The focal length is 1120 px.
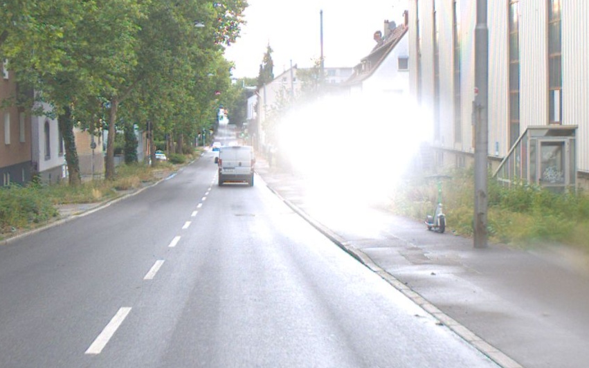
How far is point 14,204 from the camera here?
25.4 meters

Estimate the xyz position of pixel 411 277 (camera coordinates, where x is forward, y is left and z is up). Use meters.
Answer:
(14.99, -1.56, -1.19)

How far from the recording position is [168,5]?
176ft

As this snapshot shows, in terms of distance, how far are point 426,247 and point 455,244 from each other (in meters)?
0.61

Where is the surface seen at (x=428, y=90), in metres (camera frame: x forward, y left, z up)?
(67.09, -8.03, 5.34)

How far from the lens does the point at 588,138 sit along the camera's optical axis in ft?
122

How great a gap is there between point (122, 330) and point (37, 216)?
18.0 meters

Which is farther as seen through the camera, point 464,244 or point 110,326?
point 464,244

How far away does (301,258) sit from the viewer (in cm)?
1856

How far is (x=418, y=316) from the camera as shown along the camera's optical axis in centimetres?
1159

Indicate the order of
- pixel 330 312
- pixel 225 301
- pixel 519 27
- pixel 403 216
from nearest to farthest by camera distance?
1. pixel 330 312
2. pixel 225 301
3. pixel 403 216
4. pixel 519 27

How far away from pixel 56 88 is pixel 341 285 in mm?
27695

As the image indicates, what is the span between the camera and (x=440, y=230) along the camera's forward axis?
2358cm

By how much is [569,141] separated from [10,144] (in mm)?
32472

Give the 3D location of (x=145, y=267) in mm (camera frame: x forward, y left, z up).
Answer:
(16875, 2251, -1200)

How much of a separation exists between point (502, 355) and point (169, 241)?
45.9 feet

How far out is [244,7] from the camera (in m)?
71.3

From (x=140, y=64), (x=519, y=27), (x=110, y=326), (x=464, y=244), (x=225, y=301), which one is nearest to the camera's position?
(x=110, y=326)

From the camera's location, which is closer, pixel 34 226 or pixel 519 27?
pixel 34 226

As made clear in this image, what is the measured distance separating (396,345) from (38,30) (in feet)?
63.3

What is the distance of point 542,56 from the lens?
139ft

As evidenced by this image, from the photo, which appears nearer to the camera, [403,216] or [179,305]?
[179,305]

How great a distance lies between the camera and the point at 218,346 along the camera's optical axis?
958 cm
